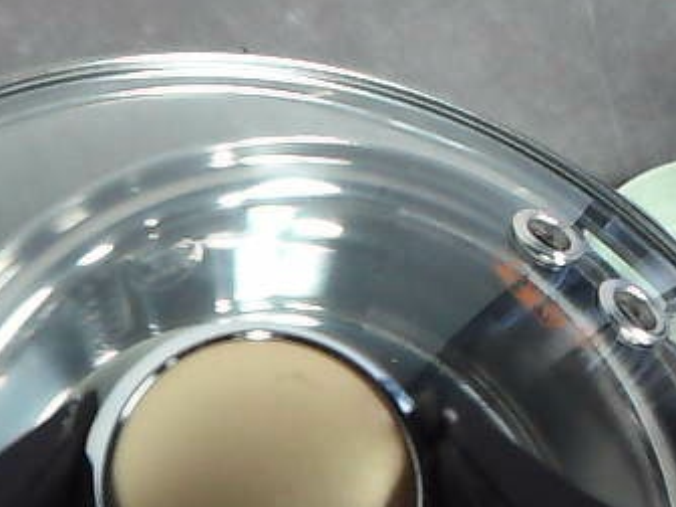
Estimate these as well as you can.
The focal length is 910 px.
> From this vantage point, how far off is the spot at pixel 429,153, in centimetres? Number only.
17.8
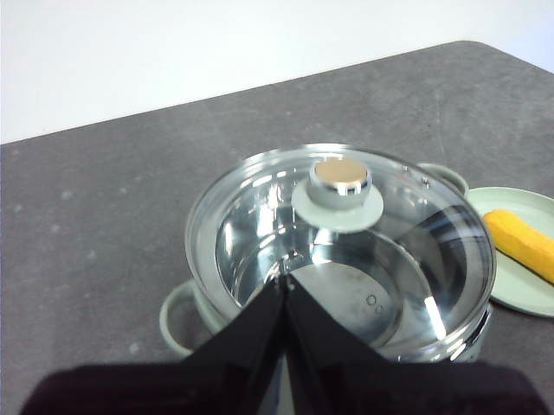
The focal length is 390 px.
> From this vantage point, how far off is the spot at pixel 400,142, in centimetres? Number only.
64.4
